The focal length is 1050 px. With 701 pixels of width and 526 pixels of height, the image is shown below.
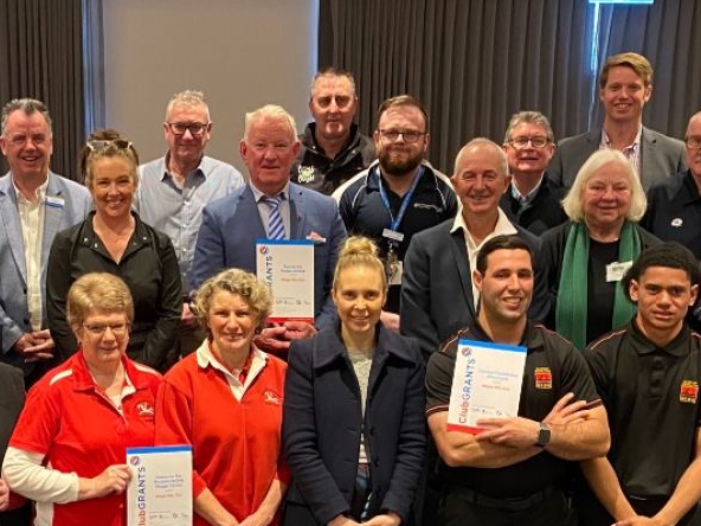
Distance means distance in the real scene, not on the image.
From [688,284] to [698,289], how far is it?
0.24ft

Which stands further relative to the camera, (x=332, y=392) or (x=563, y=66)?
(x=563, y=66)

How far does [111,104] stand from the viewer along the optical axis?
590 cm

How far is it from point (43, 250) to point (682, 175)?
7.58ft

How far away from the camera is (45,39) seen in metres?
5.67

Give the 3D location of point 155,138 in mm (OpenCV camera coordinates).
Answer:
(-1108, -708, 5980)

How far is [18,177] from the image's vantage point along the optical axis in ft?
12.5

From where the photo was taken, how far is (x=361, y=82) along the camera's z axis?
6023 millimetres

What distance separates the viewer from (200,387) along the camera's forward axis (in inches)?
111

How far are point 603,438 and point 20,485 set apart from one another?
1559 millimetres

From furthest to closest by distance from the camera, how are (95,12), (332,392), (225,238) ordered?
(95,12)
(225,238)
(332,392)

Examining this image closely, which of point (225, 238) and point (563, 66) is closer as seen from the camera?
point (225, 238)

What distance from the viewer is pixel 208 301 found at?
2.83 m

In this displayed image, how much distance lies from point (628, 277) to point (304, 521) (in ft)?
3.80

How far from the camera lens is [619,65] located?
4078mm

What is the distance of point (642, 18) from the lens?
640 cm

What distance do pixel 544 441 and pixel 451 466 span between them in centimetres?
26

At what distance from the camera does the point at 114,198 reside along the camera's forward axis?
3.27 m

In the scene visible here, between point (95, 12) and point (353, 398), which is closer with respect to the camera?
point (353, 398)

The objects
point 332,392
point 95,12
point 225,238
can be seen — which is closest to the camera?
point 332,392

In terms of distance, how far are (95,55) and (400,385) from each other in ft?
11.8

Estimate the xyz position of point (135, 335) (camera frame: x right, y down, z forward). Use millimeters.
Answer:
(-702, 236, 3384)

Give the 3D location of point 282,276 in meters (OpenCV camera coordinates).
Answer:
(-0.22, 0.04, 3.36)
